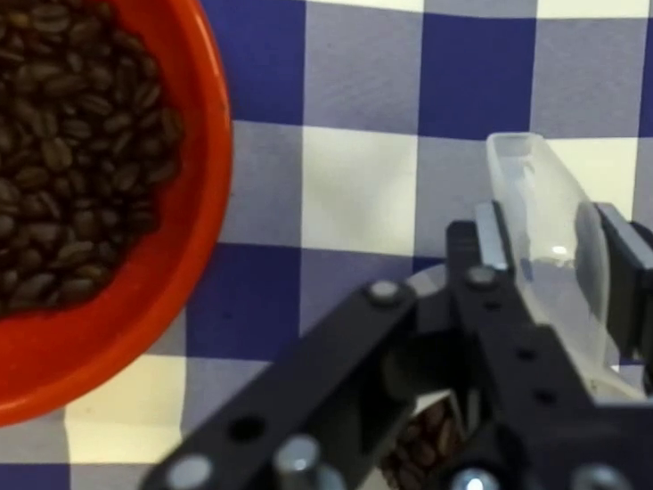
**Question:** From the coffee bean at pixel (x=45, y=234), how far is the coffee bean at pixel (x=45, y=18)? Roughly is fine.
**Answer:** approximately 7 centimetres

